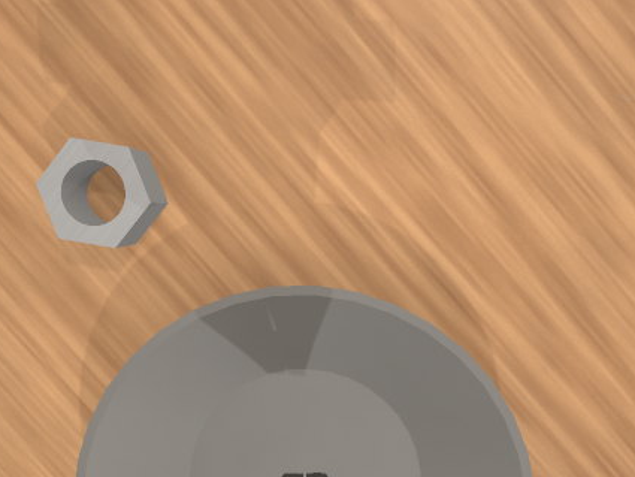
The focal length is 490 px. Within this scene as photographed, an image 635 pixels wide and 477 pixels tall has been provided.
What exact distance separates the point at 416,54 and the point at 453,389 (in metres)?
0.110

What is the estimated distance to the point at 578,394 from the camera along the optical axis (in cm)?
17.2

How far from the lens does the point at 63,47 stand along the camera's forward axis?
0.554ft

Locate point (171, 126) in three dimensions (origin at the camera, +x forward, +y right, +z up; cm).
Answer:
(17.0, -5.0, 3.8)

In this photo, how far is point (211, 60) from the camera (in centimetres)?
16.8

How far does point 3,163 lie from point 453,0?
0.163m

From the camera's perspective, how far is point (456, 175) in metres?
0.168

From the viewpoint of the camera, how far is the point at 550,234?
16.9 cm

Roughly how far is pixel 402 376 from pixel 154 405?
0.271 feet

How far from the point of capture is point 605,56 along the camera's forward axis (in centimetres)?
16.5

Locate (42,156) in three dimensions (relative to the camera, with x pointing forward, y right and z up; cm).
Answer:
(17.1, -9.6, 2.9)

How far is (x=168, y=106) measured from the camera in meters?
0.169

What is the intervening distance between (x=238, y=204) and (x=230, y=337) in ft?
0.149

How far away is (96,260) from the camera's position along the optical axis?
17.3cm
